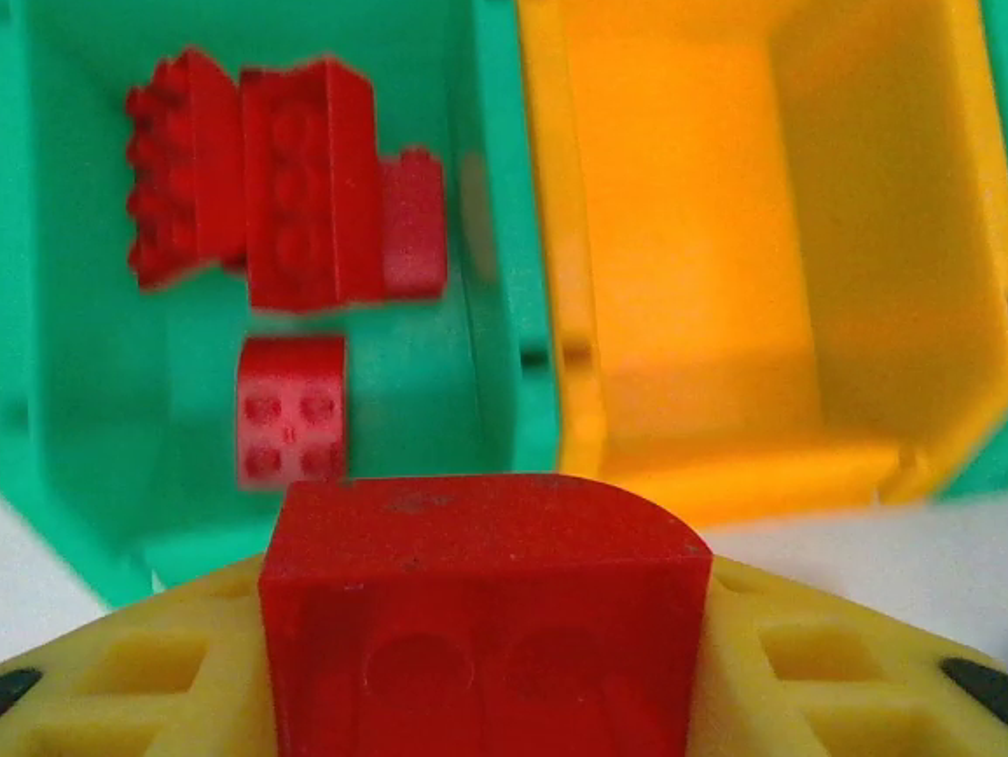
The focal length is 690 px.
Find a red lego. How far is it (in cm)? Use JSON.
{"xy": [512, 616], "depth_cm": 6.2}
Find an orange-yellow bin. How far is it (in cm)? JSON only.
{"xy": [783, 257], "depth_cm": 24.3}
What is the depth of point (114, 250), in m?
0.186
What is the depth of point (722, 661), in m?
0.062
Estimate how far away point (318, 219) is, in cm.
18.1
